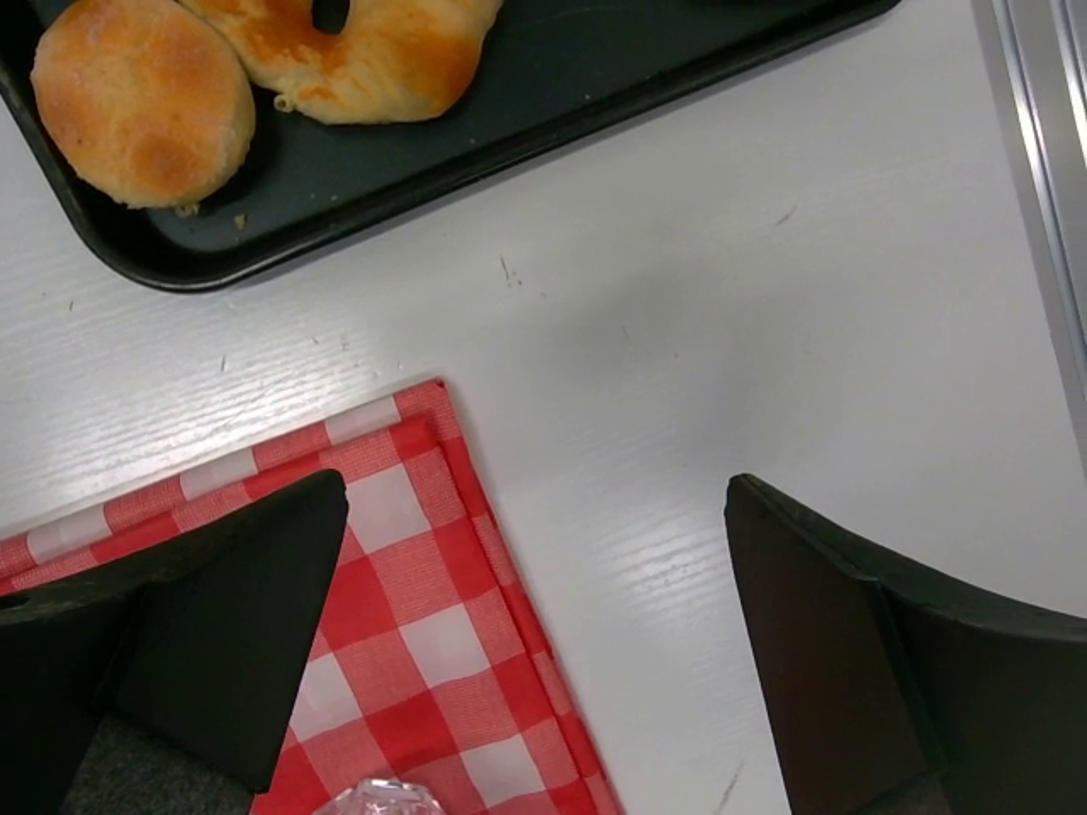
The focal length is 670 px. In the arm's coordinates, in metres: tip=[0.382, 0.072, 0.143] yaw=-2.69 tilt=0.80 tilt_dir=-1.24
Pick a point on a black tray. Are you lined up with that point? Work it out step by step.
Black tray: pixel (571, 68)
Going straight down, the gripper lands at: (509, 425)
Offset right in the picture ~ 0.026 m
Offset up in the picture ~ 0.143 m
Picture right, in the arm's axes = (cos(yaw), sin(yaw)) = (cos(-2.69), sin(-2.69)) = (-0.900, -0.436)
Picture up, in the arm's axes = (-sin(yaw), cos(yaw)) = (0.436, -0.900)
Move = offset right * picture right + offset up * picture up = 0.026 * (-0.900, -0.436) + 0.143 * (0.436, -0.900) = (0.039, -0.140) m
Target = tip + move = (0.382, 0.072) + (0.039, -0.140) = (0.421, -0.068) m
Distance to move = sqrt(0.039**2 + (-0.140)**2) = 0.145 m
Lined up (within 0.02 m)? 0.145 >= 0.02, so no
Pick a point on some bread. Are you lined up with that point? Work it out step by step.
Bread: pixel (145, 94)
Going straight down, the gripper lands at: (509, 425)
Offset right in the picture ~ -0.117 m
Offset up in the picture ~ 0.112 m
Picture right, in the arm's axes = (cos(yaw), sin(yaw)) = (cos(-2.69), sin(-2.69)) = (-0.900, -0.436)
Picture up, in the arm's axes = (-sin(yaw), cos(yaw)) = (0.436, -0.900)
Move = offset right * picture right + offset up * picture up = -0.117 * (-0.900, -0.436) + 0.112 * (0.436, -0.900) = (0.154, -0.050) m
Target = tip + move = (0.382, 0.072) + (0.154, -0.050) = (0.536, 0.022) m
Distance to move = sqrt(0.154**2 + (-0.050)**2) = 0.162 m
Lined up (within 0.02 m)? 0.162 >= 0.02, so no
